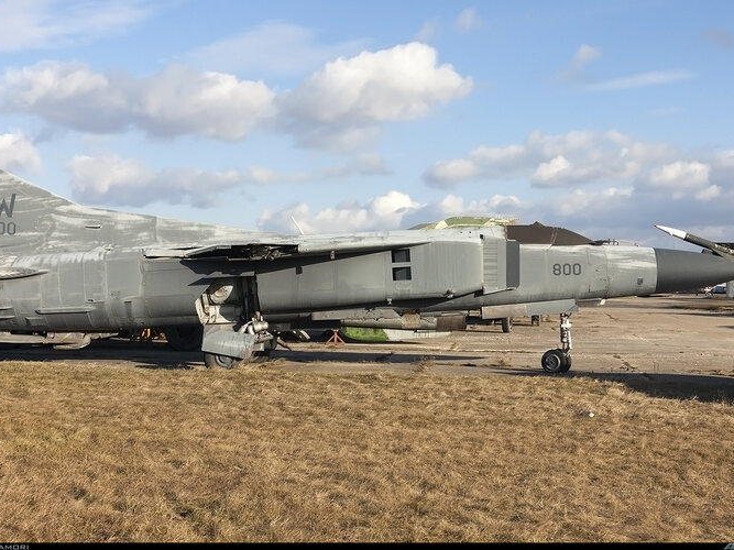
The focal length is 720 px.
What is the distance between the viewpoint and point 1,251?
1662cm

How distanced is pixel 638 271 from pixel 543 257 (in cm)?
198

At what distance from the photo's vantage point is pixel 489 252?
49.2 feet

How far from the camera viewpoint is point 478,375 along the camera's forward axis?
14.6 metres

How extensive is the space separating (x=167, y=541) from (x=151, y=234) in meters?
11.9

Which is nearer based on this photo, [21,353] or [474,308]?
[474,308]

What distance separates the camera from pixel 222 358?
15722 millimetres

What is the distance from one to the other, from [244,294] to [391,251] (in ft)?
11.1

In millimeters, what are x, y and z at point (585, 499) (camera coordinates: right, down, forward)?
(1924, 1978, 6292)

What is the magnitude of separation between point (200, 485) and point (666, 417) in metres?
6.69

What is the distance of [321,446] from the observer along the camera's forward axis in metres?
8.32

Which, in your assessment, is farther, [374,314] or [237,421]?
[374,314]

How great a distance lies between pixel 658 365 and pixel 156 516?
14.2 m

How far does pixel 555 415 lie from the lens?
1021 centimetres

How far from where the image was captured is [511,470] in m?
7.28

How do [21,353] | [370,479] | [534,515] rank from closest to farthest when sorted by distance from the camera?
[534,515], [370,479], [21,353]

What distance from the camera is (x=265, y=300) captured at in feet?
50.6

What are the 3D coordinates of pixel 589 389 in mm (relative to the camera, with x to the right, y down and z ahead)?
(3838, 1986, 12366)

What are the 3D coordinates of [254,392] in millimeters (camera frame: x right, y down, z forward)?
(-1953, 2040, 12438)

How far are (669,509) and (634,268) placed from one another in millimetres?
9690

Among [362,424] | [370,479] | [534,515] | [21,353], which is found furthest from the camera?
[21,353]

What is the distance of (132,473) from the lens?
22.7 ft
